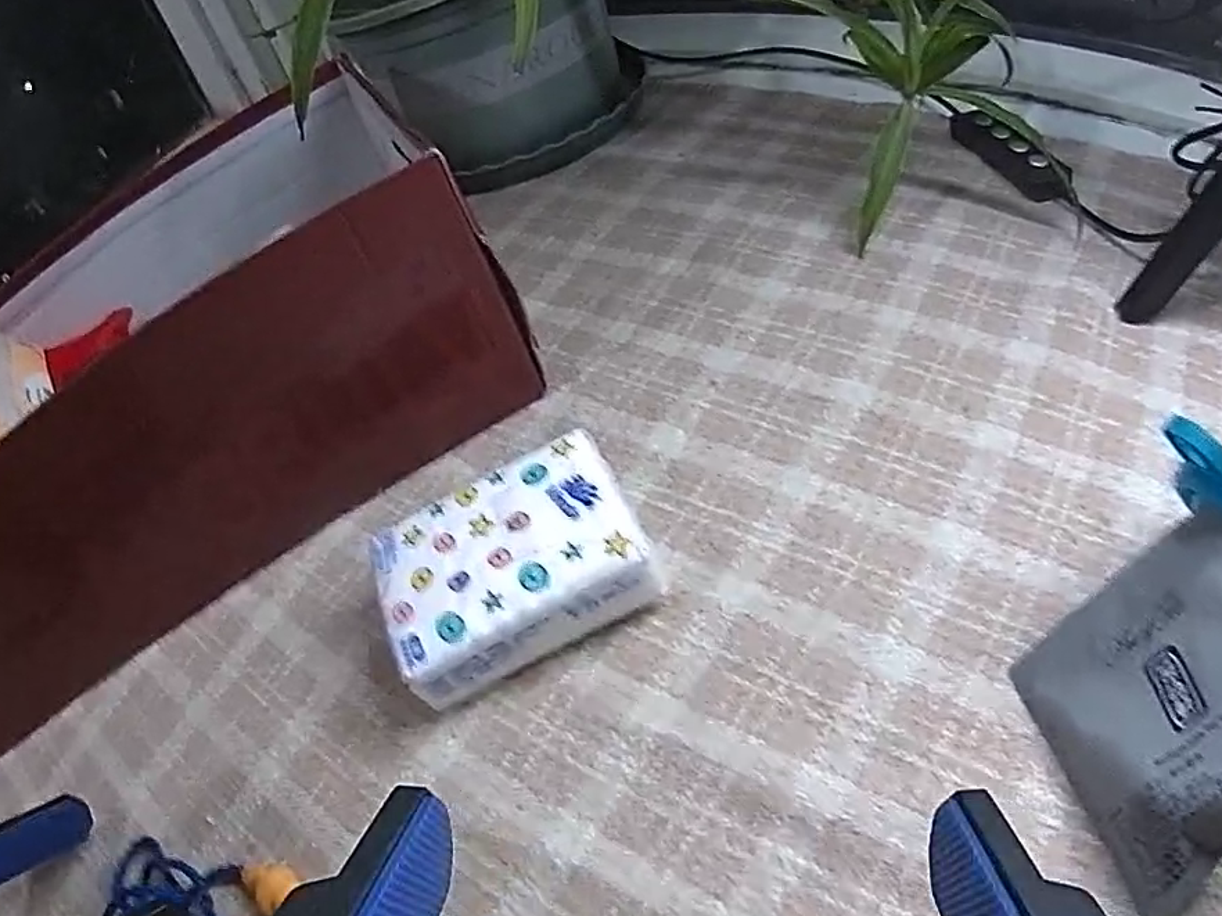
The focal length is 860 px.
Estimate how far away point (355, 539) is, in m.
0.277
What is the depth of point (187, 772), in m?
0.239
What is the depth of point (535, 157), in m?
0.384
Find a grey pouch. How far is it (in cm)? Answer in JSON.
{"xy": [1203, 706], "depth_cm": 15.4}
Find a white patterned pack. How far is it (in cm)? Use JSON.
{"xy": [532, 556], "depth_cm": 21.8}
